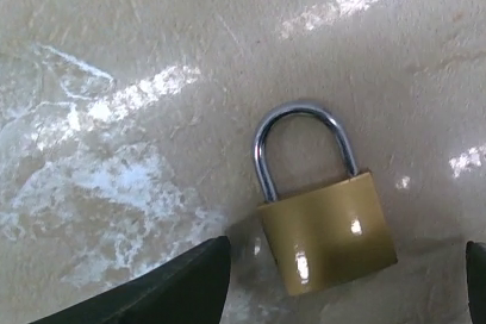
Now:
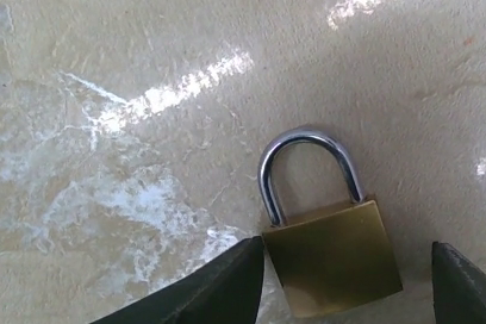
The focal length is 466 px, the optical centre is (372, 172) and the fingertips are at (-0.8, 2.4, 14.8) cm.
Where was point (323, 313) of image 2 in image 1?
[317, 290]
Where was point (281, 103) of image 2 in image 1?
[274, 77]
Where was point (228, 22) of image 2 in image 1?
out of view
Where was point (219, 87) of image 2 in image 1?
[210, 61]
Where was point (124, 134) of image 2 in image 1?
[107, 110]
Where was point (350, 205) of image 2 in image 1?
[345, 178]
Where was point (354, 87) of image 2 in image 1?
[347, 62]
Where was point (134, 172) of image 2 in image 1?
[116, 150]
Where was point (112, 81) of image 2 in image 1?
[95, 54]
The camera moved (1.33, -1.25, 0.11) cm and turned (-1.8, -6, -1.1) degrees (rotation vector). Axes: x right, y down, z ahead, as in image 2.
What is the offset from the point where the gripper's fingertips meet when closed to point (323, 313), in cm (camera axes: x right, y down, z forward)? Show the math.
Match in image 1: (317, 290)
Lens distortion: small
Corrected for the turn = (317, 290) rotated by (1.8, 6, 1.1) degrees = (364, 273)
Shift in x = 364 - 323 = 41 px
Pixels from centre = 364 - 372 = -8 px
Depth = (focal length · move right - pixels from centre · move ahead) / shift = (466 · 1.33 - (-8) · 0.11) / 41 = (619.78 - (-0.88)) / 41 = 620.66 / 41 = 15.1 cm
Right of the camera = (x - centre x) · depth / focal length = (323 - 372) · 15.1 / 466 = -1.6 cm
Down from the camera = (y - centre y) · depth / focal length = (313 - 172) · 15.1 / 466 = 4.6 cm
Offset = (right, down, depth) - fingertips = (-1.6, 4.6, 15.1) - (-0.8, 2.4, 14.8) = (-0.8, 2.2, 0.3) cm
Between the fingers? maybe
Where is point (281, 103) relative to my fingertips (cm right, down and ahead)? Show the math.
Match in image 1: (274, 77)
Lens distortion: small
Corrected for the turn = (274, 77) rotated by (1.8, 6, 1.1) degrees = (325, 62)
Shift in x = 325 - 281 = 44 px
Pixels from centre = 325 - 372 = -47 px
Depth = (focal length · move right - pixels from centre · move ahead) / shift = (466 · 1.33 - (-47) · 0.11) / 44 = (619.78 - (-5.17)) / 44 = 624.95 / 44 = 14.2 cm
Right of the camera = (x - centre x) · depth / focal length = (281 - 372) · 14.2 / 466 = -2.8 cm
Down from the camera = (y - centre y) · depth / focal length = (103 - 172) · 14.2 / 466 = -2.1 cm
Offset = (right, down, depth) - fingertips = (-2.8, -2.1, 14.2) - (-0.8, 2.4, 14.8) = (-2.0, -4.5, -0.6) cm
Between the fingers? no
